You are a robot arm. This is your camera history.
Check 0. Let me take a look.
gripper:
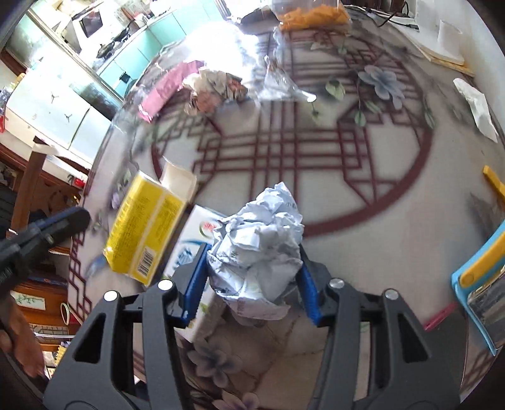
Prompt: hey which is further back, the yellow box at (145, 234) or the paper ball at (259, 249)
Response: the yellow box

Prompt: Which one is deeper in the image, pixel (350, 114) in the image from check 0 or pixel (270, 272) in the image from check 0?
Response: pixel (350, 114) in the image from check 0

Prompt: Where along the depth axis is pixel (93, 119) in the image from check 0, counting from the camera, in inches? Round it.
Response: approx. 49 inches

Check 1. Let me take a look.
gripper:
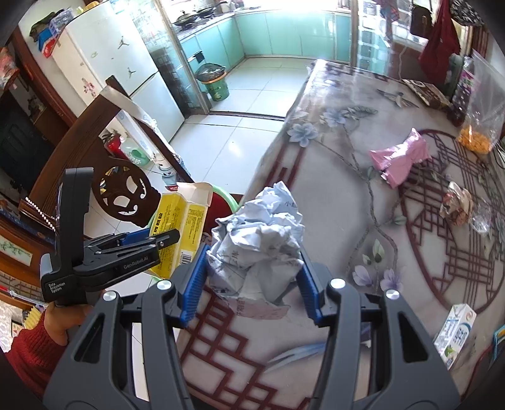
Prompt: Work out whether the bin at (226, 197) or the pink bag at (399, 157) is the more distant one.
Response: the bin

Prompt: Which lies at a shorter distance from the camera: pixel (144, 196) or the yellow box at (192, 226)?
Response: the yellow box at (192, 226)

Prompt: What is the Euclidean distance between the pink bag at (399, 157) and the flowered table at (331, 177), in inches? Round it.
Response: approx. 5 inches

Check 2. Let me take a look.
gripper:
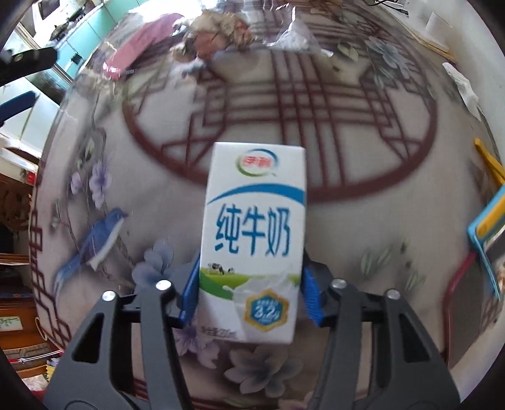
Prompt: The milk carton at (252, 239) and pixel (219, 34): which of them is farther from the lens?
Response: pixel (219, 34)

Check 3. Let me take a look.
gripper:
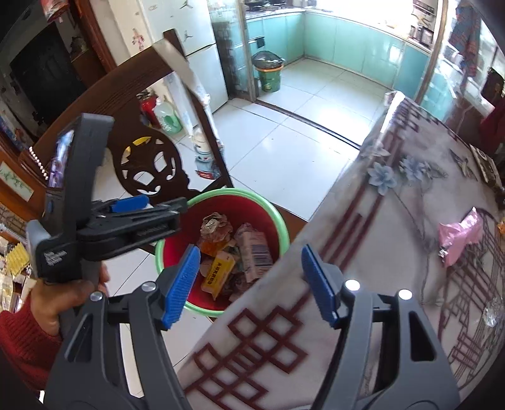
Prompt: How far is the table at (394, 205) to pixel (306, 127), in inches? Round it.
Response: approx. 50 inches

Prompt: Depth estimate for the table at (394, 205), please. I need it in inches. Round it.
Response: approx. 10 inches

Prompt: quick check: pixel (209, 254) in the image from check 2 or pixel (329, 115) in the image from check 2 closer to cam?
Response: pixel (209, 254) in the image from check 2

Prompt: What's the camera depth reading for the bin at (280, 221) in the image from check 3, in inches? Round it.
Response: approx. 13 inches

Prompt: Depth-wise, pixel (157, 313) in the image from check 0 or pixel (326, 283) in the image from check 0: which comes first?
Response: pixel (157, 313) in the image from check 0

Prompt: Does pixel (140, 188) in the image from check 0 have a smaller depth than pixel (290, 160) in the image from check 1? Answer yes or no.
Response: yes

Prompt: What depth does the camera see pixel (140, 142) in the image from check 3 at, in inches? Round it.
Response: approx. 15 inches

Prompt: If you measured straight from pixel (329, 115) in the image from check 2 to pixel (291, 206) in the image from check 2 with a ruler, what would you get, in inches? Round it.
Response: approx. 4 inches

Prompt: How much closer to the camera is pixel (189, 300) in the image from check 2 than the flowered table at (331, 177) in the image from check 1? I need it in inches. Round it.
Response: 9 inches

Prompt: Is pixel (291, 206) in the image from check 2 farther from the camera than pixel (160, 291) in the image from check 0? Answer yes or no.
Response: yes

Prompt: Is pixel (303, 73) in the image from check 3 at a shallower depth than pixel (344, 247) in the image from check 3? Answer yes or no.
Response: no

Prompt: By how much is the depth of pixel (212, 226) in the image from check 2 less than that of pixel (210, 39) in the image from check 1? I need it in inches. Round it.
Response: 58 inches

